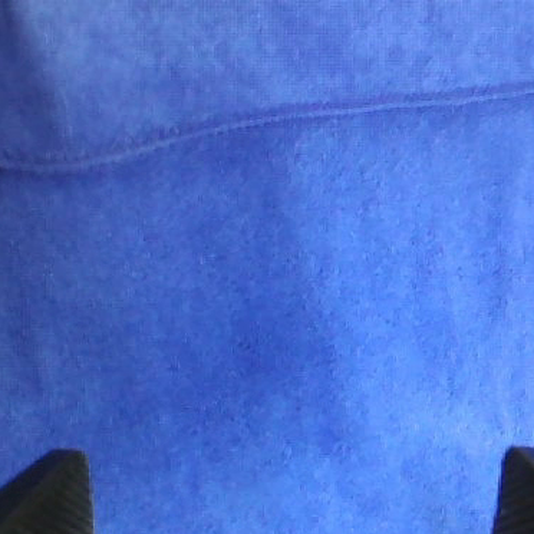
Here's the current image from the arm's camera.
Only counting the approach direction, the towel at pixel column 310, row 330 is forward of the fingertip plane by 0.078 m.
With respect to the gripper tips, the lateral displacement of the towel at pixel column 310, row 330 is 0.006 m right.
